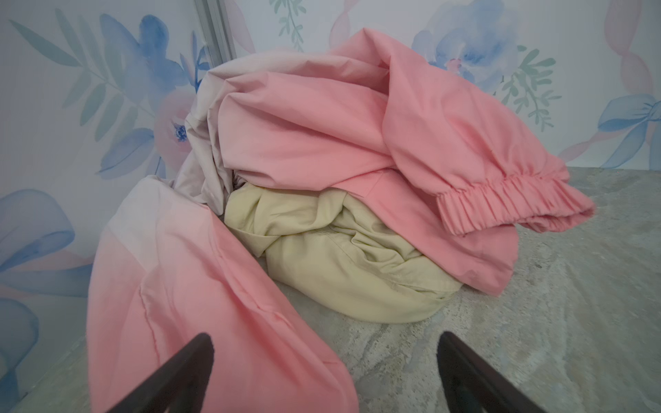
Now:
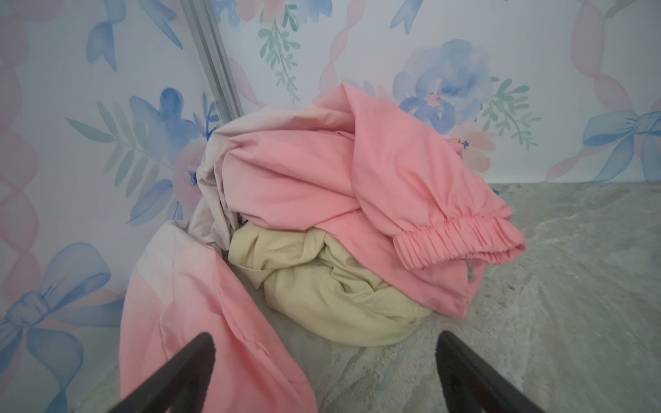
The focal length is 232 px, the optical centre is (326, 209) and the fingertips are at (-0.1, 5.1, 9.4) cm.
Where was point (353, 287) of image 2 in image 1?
[380, 255]
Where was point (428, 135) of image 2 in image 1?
[469, 88]
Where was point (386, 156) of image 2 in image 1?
[430, 102]
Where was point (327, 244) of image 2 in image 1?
[348, 208]
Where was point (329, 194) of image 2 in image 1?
[352, 150]
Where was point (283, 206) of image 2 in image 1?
[295, 161]
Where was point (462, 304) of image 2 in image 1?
[506, 276]
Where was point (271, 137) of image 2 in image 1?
[283, 78]
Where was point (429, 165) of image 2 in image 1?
[479, 117]
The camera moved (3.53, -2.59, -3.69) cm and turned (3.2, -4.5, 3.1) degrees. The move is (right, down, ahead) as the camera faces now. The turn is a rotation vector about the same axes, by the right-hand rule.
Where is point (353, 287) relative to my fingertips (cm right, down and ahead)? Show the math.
In image 1: (380, 255)
Lens distortion: small
Without the rotation = (380, 255) rotated by (-3.2, 4.5, -3.1) degrees = (403, 266)
Shift in x = 403 - 353 = 50 px
Pixels from centre = 403 - 326 = 77 px
Depth = (focal length * move right - pixels from centre * move ahead) / shift = (232 * 3.53 - 77 * (-3.69)) / 50 = (818.96 - (-284.13)) / 50 = 1103.09 / 50 = 22.1 cm
Right of the camera ~ 2.6 cm
Down from the camera ~ 6.8 cm
From the fingertips = (right, down, depth) - fingertips = (2.6, 6.8, 22.1) - (-0.1, 5.1, 9.4) = (2.7, 1.7, 12.7) cm
Is that point where the fingertips would close? no
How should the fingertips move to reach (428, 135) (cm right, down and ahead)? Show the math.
In image 1: (469, 88)
Lens distortion: small
Without the rotation = (469, 88) rotated by (-3.2, 4.5, -3.1) degrees = (484, 90)
Shift in x = 484 - 428 = 56 px
Pixels from centre = 484 - 326 = 158 px
Depth = (focal length * move right - pixels from centre * move ahead) / shift = (232 * 3.53 - 158 * (-3.69)) / 56 = (818.96 - (-583.02)) / 56 = 1401.98 / 56 = 25.0 cm
Right of the camera ~ 11.0 cm
Down from the camera ~ -7.6 cm
From the fingertips = (right, down, depth) - fingertips = (11.0, -7.6, 25.0) - (-0.1, 5.1, 9.4) = (11.1, -12.7, 15.6) cm
Is that point where the fingertips would close? no
